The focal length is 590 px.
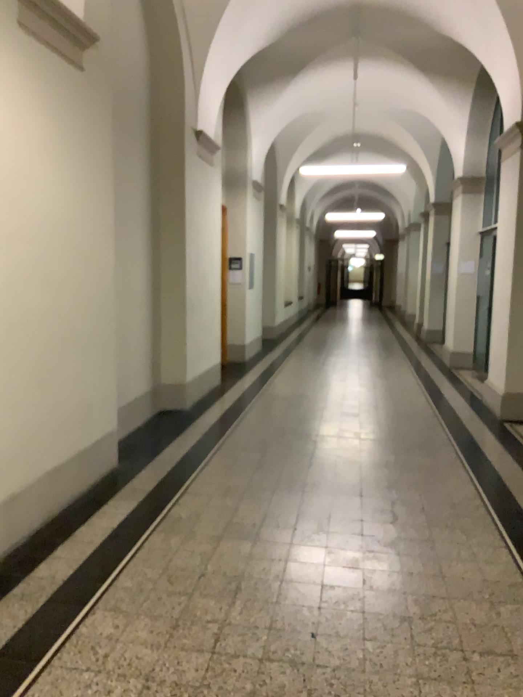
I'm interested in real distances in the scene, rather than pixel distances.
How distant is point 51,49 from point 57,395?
2034 millimetres

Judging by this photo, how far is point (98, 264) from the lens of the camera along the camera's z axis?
4.16 m

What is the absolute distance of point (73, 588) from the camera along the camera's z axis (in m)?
2.82

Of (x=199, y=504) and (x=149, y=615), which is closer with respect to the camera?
(x=149, y=615)

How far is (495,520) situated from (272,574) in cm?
161

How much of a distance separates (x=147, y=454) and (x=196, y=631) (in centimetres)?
222

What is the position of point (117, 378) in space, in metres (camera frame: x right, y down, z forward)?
(-1.13, 0.30, 4.61)

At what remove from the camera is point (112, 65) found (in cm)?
432

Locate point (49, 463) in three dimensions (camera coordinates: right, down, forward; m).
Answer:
(-1.26, 0.73, 3.51)

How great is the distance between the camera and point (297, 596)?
9.09 feet

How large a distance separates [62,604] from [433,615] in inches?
66.2

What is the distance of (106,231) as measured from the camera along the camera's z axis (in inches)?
169

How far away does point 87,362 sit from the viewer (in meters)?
4.04

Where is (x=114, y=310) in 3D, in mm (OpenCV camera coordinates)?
(-1113, -232, 4477)

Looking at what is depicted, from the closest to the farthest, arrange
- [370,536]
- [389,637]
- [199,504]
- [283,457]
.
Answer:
1. [389,637]
2. [370,536]
3. [199,504]
4. [283,457]

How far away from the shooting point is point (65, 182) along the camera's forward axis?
361 centimetres

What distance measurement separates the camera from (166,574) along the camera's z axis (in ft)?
9.69

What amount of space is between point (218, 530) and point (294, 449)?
1633 millimetres

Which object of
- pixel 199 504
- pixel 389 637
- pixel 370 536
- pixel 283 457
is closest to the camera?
pixel 389 637

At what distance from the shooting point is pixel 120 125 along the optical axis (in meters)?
4.54

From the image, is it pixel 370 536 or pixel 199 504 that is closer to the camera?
pixel 370 536

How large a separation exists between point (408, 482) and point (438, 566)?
1218mm
